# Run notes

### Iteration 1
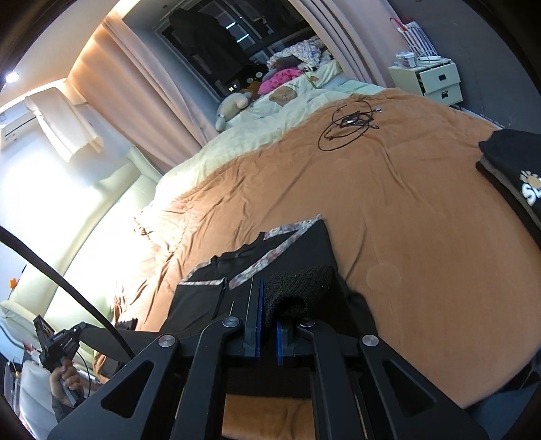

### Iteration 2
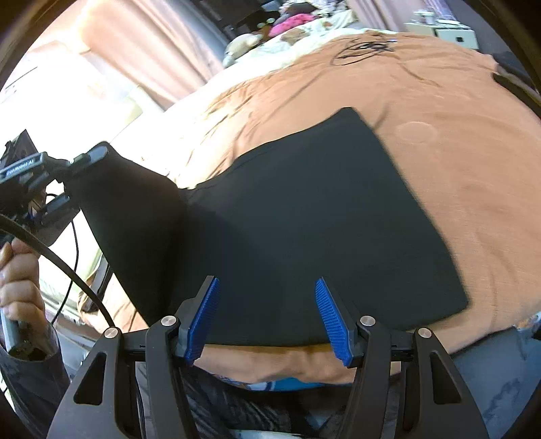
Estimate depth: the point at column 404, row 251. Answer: 0.15m
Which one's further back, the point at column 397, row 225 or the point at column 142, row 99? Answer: the point at column 142, row 99
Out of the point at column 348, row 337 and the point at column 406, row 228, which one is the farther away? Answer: the point at column 406, row 228
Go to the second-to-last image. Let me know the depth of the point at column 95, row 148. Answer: 1.21m
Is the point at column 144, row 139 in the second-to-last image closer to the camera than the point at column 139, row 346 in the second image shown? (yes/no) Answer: no
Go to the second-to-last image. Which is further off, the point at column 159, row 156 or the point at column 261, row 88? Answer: the point at column 159, row 156
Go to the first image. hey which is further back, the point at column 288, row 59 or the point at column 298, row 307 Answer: the point at column 288, row 59
